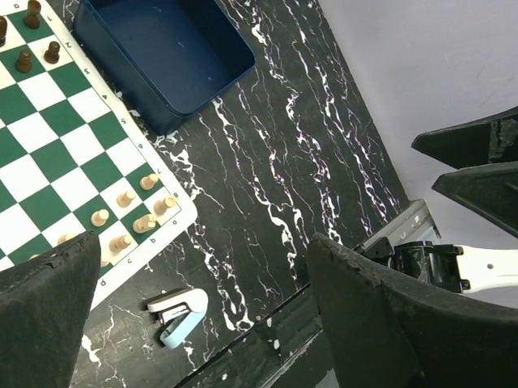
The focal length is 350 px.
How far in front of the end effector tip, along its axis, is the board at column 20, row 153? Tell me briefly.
7.1 inches along the approach axis.

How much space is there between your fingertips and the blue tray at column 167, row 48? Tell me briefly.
Looks like 16.6 inches.

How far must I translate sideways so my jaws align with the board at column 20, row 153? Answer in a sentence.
My estimate is 7.5 inches to the left.

